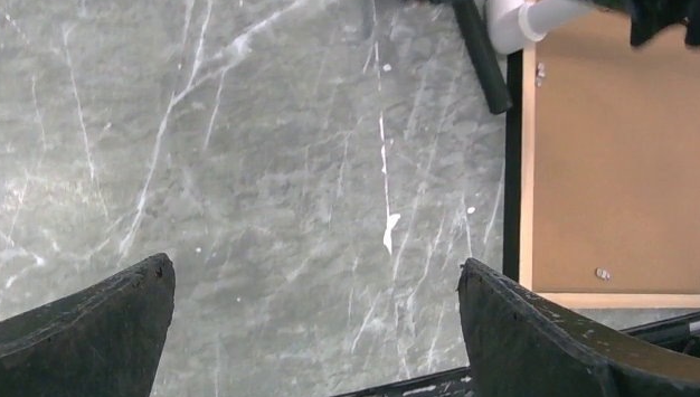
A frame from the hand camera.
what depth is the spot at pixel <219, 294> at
About 0.328 m

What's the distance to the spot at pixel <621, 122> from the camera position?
About 0.507 m

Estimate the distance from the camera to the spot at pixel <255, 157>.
About 0.345 m

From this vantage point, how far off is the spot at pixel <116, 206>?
About 0.303 m

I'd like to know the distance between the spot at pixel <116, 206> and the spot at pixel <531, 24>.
About 0.346 m

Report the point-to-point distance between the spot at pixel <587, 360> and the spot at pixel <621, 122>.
About 0.507 m

